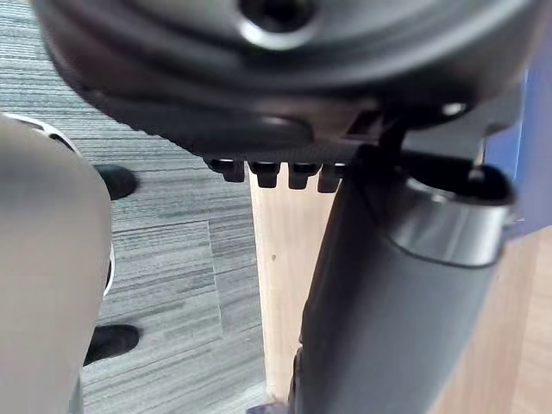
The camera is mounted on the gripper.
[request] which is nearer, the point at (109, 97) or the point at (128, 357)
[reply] The point at (109, 97) sits closer.
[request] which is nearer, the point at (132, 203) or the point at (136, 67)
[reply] The point at (136, 67) sits closer.
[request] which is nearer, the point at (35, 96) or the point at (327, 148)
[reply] The point at (327, 148) sits closer.
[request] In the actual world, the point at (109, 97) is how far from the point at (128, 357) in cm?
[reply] 70.3 cm or so.
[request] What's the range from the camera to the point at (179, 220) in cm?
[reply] It's 57.9 cm away.
